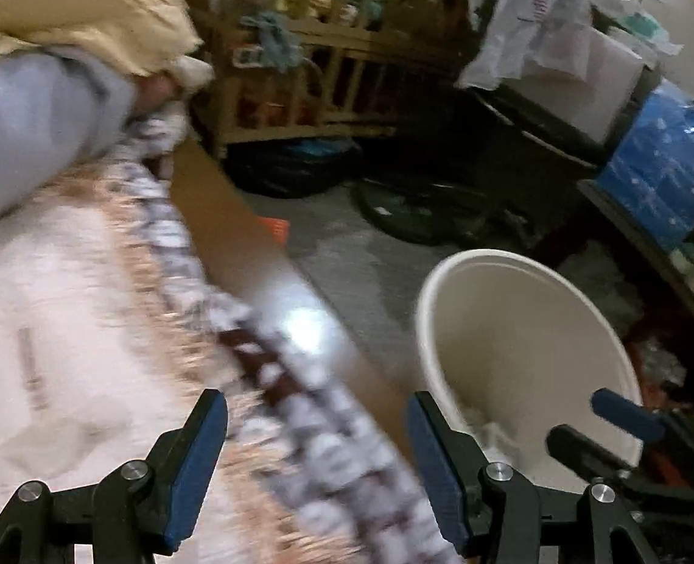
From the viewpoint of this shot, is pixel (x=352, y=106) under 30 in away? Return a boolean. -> False
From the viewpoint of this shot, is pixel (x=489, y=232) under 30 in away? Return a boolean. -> False
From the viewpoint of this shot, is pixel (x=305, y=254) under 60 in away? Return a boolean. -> True
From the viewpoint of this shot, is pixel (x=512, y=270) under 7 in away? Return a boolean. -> False
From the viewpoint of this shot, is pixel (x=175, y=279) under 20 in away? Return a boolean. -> True
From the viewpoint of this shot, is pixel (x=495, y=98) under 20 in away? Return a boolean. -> False
